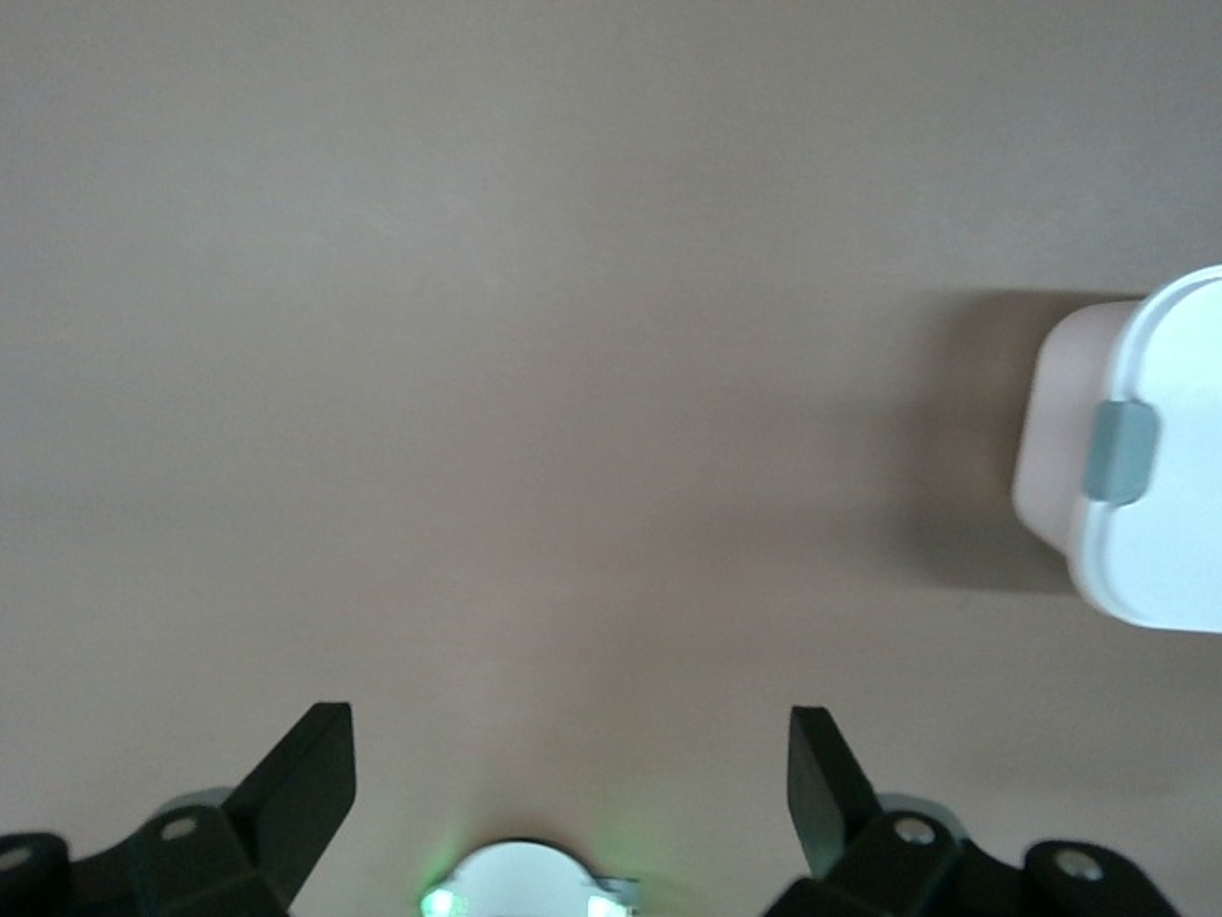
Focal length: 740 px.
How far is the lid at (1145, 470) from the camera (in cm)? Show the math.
Physical size ≈ 21.5 cm
Edge pixels: (1145, 300), (1145, 625)
Size in the image = 625 - 300 = 325 px
Depth = focal length × physical size / size in the image = 740 × 21.5 / 325 = 49.0 cm
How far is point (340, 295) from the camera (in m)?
0.595
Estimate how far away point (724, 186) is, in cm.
57.7
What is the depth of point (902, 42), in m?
0.554
